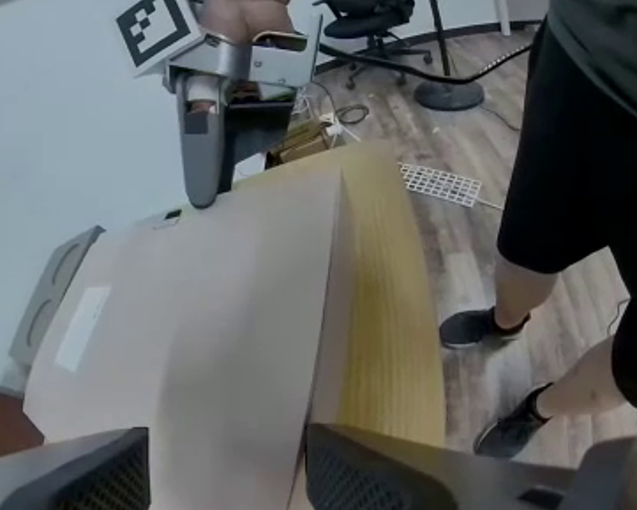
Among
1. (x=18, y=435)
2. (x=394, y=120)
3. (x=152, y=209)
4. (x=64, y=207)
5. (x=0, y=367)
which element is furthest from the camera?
(x=394, y=120)

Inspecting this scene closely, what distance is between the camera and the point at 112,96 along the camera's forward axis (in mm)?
579

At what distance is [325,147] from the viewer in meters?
1.450

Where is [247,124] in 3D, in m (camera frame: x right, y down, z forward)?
(-0.062, -0.130, 0.249)

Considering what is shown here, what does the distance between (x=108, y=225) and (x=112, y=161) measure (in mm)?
186

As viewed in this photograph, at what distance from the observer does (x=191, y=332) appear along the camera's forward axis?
14.3cm

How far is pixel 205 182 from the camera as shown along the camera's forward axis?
0.696ft

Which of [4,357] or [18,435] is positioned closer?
[18,435]

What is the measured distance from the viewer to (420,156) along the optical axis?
1.362 m

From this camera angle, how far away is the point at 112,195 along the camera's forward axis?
53.7cm

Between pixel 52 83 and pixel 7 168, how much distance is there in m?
0.278

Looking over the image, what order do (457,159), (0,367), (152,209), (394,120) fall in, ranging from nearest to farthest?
1. (0,367)
2. (152,209)
3. (457,159)
4. (394,120)

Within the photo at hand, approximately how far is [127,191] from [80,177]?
0.144 metres

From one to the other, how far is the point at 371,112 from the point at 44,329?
1.924 metres

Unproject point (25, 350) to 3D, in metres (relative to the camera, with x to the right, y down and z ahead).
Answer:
(-0.414, 0.127, 0.214)

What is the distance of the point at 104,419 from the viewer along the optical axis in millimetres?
114

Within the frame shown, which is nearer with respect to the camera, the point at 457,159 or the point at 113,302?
the point at 113,302

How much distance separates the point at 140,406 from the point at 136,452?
0.277 ft

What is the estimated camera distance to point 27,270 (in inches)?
11.88

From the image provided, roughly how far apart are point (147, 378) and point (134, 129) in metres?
0.821

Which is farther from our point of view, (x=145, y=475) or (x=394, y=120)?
(x=394, y=120)

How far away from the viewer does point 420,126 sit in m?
1.502

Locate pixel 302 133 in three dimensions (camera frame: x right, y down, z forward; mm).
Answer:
(-60, -657, 1436)
